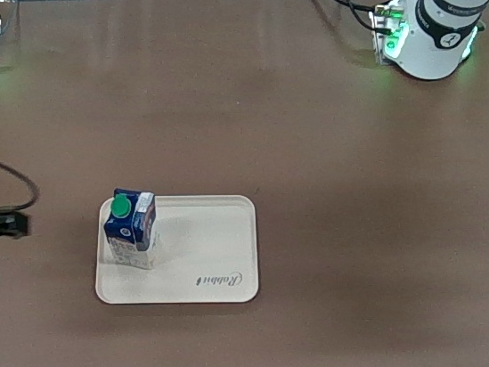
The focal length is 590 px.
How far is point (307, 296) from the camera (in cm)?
109.9
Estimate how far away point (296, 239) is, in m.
1.154
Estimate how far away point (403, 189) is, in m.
1.173
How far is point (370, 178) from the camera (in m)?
1.184
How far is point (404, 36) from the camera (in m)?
1.215
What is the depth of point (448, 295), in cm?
109.6
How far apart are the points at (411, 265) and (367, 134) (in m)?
0.297
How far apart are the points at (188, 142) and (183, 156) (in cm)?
3.2
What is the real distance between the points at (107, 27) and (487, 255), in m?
0.935
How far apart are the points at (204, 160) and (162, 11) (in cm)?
38.9
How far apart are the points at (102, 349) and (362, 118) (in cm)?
71.8
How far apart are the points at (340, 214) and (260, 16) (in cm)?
50.6
